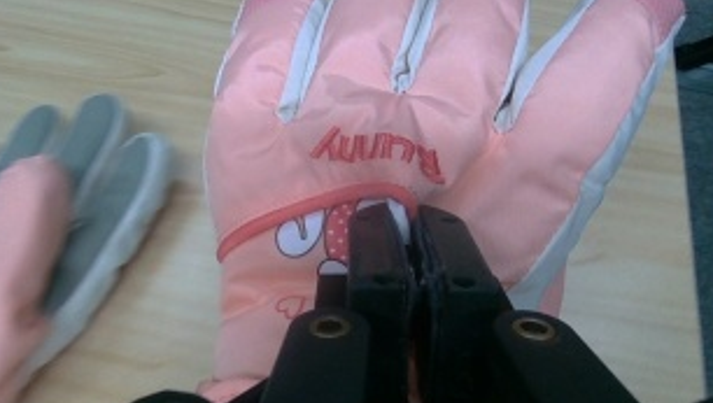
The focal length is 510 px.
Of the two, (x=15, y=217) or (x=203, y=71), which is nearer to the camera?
(x=15, y=217)

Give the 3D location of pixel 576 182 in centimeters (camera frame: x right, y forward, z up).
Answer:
(5.0, 11.5, 0.4)

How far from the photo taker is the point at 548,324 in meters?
0.07

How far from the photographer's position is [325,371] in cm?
6.2

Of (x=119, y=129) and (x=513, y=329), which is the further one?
(x=119, y=129)

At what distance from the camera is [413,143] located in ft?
0.36

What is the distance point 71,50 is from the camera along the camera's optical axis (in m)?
0.30

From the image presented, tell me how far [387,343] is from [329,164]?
4.8 cm

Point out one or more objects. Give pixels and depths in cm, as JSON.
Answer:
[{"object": "pink glove", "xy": [406, 99], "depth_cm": 12.0}]

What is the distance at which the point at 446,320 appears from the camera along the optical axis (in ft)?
0.25

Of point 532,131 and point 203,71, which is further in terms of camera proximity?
point 203,71

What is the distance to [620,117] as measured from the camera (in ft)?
0.41

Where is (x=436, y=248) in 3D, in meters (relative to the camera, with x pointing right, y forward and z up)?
(0.014, 0.088, -0.008)

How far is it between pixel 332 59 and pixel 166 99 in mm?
177

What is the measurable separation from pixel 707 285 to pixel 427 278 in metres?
1.00

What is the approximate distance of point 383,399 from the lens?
7.9 centimetres

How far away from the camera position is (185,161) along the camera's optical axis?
0.26 meters

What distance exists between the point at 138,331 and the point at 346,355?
18.3 cm
